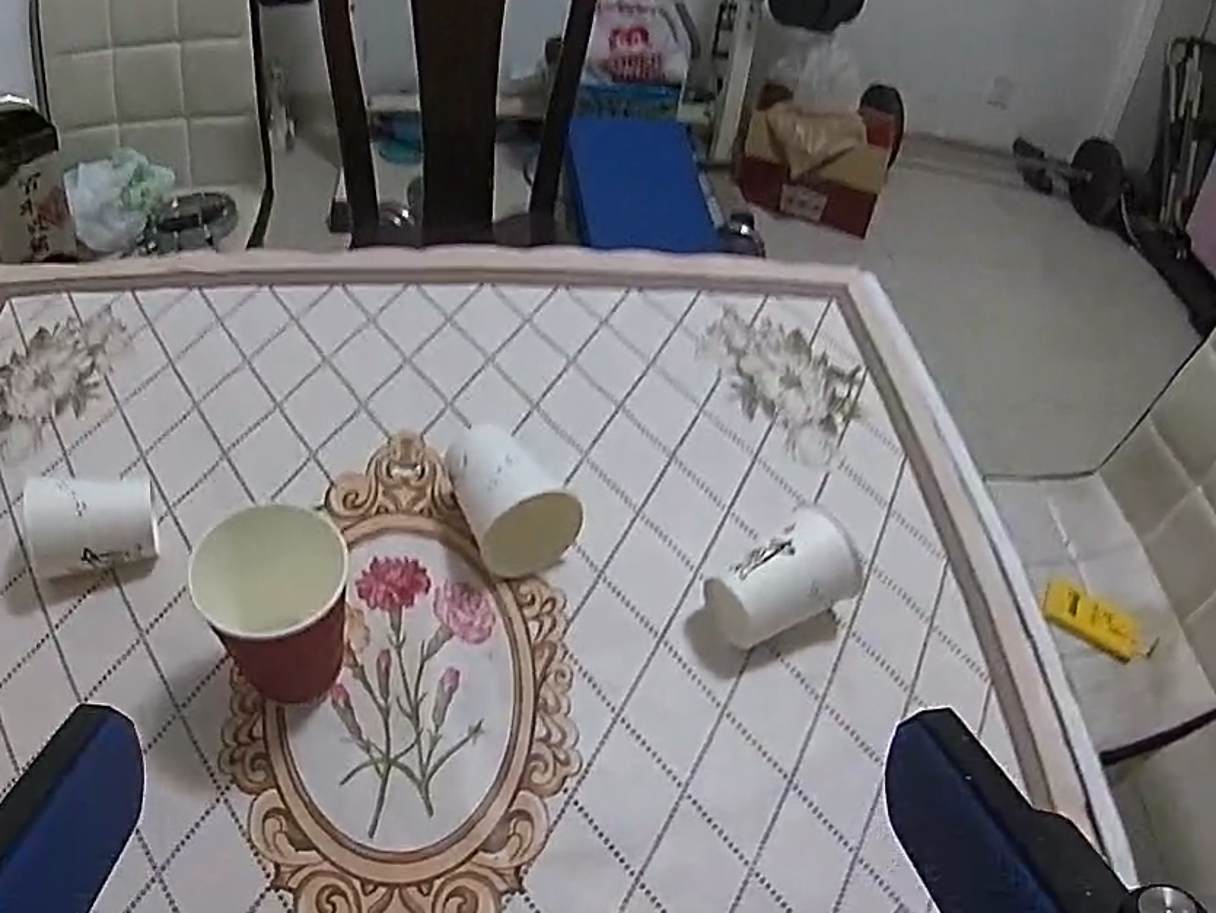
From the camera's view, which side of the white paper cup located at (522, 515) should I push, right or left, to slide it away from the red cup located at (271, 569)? left
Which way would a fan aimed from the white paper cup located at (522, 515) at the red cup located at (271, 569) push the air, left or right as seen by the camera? left
